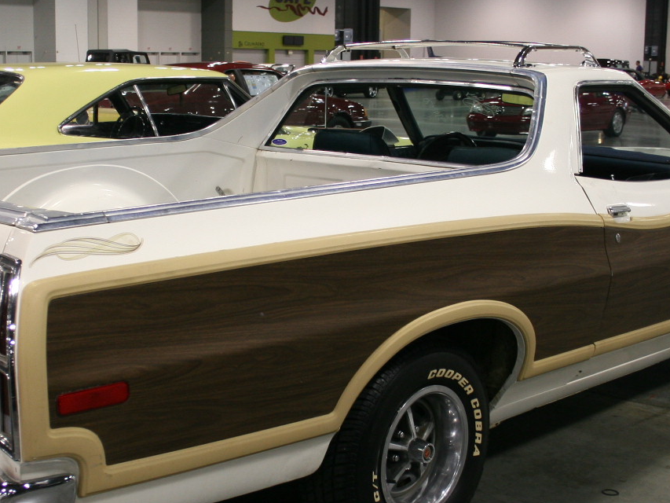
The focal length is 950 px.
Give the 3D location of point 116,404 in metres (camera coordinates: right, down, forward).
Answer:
(-0.50, 0.35, 2.14)

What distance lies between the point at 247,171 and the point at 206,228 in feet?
7.06

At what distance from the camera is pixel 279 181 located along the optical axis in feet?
14.4

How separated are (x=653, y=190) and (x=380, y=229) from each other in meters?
1.63

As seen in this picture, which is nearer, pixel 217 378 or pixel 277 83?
pixel 217 378

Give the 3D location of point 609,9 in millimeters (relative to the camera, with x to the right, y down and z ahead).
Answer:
(12437, -10960, 43804)

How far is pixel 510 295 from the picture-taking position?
3.11m

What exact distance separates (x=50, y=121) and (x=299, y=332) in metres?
4.31

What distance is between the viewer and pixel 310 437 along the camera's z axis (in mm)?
2577

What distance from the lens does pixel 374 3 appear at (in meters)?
23.8

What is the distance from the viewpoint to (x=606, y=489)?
12.1 feet

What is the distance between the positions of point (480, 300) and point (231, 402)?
98 centimetres

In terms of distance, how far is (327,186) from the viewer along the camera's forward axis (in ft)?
9.01

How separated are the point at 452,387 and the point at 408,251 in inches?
21.5

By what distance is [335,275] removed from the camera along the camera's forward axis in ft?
8.40

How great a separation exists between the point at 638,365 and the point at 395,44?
5.64ft

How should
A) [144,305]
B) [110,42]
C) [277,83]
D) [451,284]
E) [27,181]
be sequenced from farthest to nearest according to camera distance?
[110,42]
[277,83]
[27,181]
[451,284]
[144,305]

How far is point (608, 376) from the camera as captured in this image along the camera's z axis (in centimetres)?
381

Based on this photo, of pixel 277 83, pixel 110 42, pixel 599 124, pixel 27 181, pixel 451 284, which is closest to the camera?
pixel 451 284

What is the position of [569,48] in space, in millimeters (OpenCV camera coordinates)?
(1043, -904, 4291)

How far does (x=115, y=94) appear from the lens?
6.78m

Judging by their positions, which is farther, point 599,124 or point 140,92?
point 599,124

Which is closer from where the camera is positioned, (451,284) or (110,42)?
(451,284)
